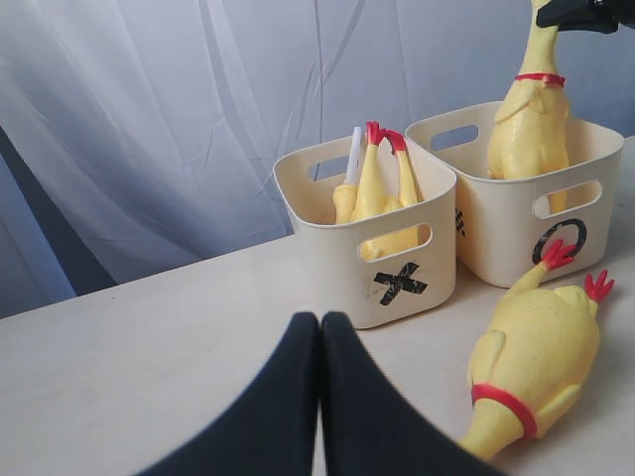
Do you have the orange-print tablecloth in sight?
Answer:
Nope.
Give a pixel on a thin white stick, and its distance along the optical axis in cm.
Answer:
(x=354, y=160), 67.3 centimetres
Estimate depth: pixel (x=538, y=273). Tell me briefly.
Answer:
Around 49.9 centimetres.
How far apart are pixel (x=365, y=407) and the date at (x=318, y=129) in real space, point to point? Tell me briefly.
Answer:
I can't tell, because I don't see any date.
